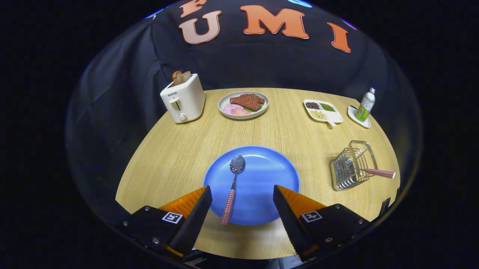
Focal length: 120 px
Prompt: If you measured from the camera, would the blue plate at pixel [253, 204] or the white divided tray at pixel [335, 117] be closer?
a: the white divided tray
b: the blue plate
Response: b

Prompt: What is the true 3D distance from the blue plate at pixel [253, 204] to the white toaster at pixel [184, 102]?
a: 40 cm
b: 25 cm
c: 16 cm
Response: a

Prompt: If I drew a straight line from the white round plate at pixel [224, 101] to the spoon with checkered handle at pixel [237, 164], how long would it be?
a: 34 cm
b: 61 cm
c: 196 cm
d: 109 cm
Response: a

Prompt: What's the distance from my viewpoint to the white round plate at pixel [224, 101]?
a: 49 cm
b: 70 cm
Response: a

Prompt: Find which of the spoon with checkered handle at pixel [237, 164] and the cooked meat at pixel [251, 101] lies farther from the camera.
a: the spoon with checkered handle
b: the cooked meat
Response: b

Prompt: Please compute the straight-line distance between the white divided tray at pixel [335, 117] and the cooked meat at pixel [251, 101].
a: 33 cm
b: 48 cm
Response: a

